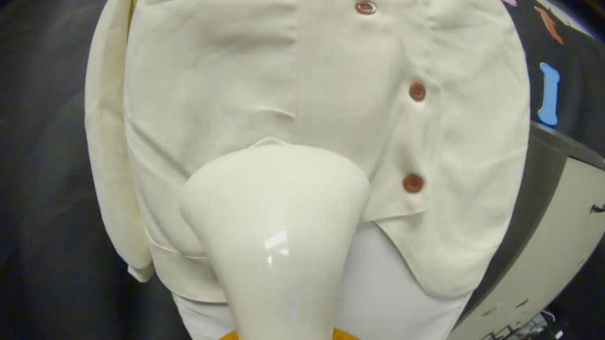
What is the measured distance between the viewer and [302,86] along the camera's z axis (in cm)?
15.4

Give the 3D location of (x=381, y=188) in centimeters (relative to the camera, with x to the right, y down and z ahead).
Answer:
(5.5, 1.3, 17.4)

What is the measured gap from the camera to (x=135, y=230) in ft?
0.619

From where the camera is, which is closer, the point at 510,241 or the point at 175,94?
the point at 175,94

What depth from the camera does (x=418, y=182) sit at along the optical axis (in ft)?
0.564

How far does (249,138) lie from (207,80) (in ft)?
0.175

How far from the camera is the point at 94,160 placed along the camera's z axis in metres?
0.158

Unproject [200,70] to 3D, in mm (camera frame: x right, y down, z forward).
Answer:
(-63, -77, 144)

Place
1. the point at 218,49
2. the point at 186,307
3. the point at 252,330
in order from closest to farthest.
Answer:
the point at 252,330 < the point at 218,49 < the point at 186,307

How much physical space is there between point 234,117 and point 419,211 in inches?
5.86

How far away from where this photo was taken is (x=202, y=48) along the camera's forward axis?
0.137m

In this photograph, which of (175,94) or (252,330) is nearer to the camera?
(252,330)

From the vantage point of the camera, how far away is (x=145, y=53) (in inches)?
5.22

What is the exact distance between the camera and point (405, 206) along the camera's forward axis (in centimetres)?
17.4

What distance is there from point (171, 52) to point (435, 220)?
236 millimetres

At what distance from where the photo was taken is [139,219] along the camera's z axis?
0.188 metres

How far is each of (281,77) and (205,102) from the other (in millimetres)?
51

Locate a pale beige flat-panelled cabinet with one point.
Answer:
[560,245]
